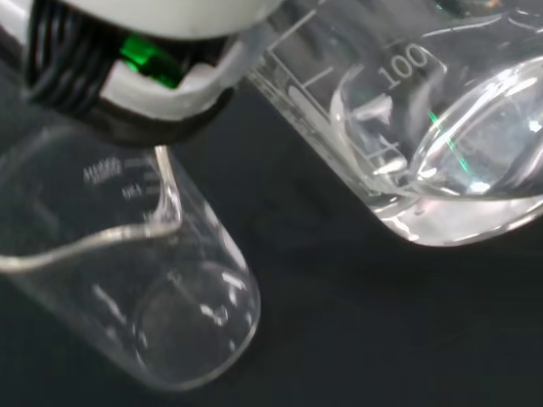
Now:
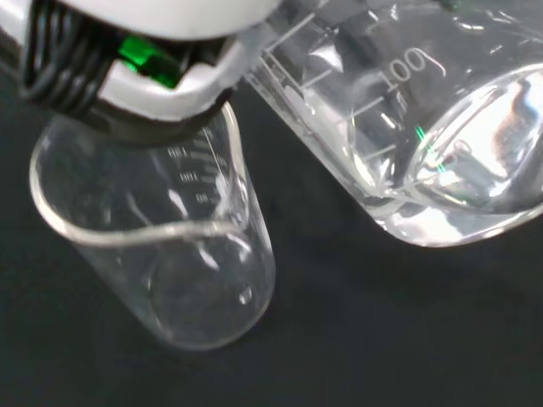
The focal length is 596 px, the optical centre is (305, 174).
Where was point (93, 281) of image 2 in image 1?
[76, 339]
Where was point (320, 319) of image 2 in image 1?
[309, 331]
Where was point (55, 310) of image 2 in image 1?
[40, 375]
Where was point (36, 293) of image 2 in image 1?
[22, 361]
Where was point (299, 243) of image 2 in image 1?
[280, 259]
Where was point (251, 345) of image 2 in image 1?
[241, 372]
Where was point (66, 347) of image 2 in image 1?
out of view
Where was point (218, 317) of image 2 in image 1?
[204, 350]
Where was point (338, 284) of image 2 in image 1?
[324, 292]
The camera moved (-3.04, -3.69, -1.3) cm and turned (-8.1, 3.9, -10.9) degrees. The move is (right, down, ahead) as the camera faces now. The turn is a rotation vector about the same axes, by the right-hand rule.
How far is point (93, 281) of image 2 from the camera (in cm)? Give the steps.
Match in image 1: (76, 339)
Lens distortion: small
With the camera's turn undone = (76, 339) rotated by (8.1, -3.9, 10.9) degrees = (15, 205)
Parallax in x = 15 - 93 = -78 px
Pixels from centre = 15 - 305 = -290 px
Depth = (focal length * move right - pixels from centre * move ahead) / parallax = (596 * (-3.04) - (-290) * (-1.3)) / (-78) = (-1811.84 - 377) / (-78) = -2188.84 / (-78) = 28.1 cm
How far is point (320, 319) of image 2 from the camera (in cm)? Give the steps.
Match in image 1: (309, 331)
Lens distortion: small
With the camera's turn undone = (309, 331) rotated by (8.1, -3.9, 10.9) degrees = (248, 239)
Parallax in y = 239 - 319 = -80 px
Pixels from centre = 239 - 174 = 65 px
Depth = (focal length * move down - pixels from centre * move ahead) / parallax = (596 * (-3.69) - 65 * (-1.3)) / (-80) = (-2199.24 - (-84.5)) / (-80) = -2114.74 / (-80) = 26.4 cm
